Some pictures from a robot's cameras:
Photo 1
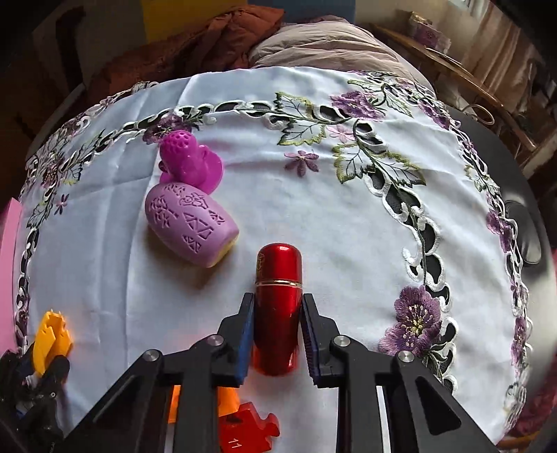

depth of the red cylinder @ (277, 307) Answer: 10.3 cm
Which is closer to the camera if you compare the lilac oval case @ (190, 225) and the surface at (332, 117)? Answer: the lilac oval case @ (190, 225)
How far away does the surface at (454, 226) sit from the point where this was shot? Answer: 14.5 cm
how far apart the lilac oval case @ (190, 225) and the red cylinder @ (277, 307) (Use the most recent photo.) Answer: 6.7 cm
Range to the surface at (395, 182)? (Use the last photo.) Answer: 16.0 cm
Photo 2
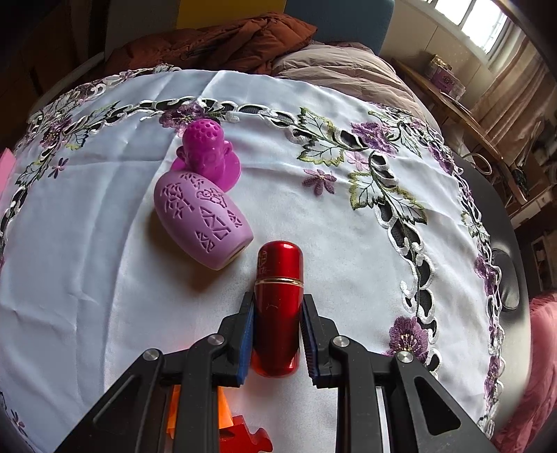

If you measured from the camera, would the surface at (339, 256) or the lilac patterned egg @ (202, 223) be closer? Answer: the lilac patterned egg @ (202, 223)
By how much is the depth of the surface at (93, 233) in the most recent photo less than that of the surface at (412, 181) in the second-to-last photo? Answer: 5.0 cm
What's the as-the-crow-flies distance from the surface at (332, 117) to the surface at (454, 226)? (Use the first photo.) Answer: 16.1 cm
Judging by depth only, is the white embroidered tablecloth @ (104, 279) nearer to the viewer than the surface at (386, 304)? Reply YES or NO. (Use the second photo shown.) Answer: YES
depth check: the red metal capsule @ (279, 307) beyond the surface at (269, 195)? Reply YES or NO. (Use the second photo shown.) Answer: NO
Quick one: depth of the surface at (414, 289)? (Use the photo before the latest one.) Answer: 12.6 cm
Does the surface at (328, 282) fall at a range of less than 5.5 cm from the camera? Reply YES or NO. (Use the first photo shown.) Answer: NO
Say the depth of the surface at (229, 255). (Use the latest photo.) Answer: 11.1 cm
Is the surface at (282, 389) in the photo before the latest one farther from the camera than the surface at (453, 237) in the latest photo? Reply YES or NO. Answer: NO
